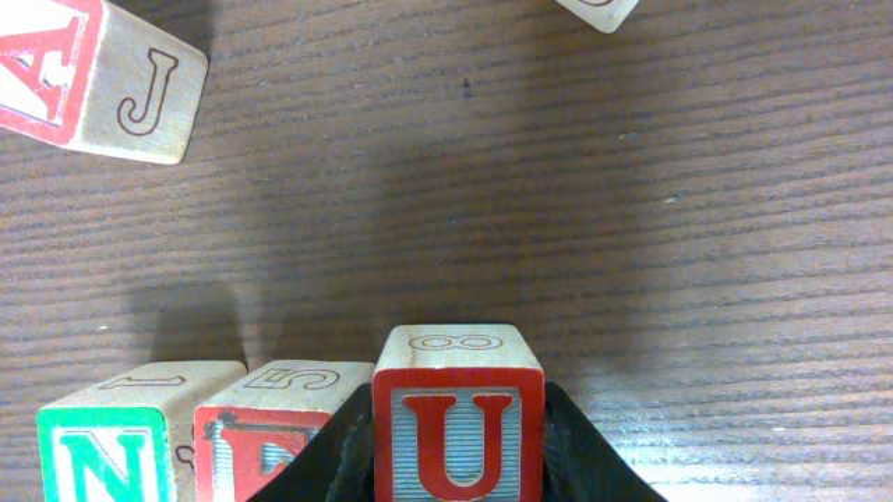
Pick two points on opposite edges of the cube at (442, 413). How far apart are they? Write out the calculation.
Physical span ≈ 3.0 cm
Opposite edges: (373, 413), (543, 413)
Apparent span = 543 − 373 = 170 px
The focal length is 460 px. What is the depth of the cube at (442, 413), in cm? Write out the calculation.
Distance from the camera = focal length × physical span / apparent span = 460 × 3.0 / 170 = 8.1 cm
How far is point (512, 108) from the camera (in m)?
0.105
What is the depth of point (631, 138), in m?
0.103
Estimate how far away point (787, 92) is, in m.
0.098
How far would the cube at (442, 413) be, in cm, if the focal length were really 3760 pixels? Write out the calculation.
Distance from the camera = focal length × physical span / apparent span = 3760 × 3.0 / 170 = 66.4 cm
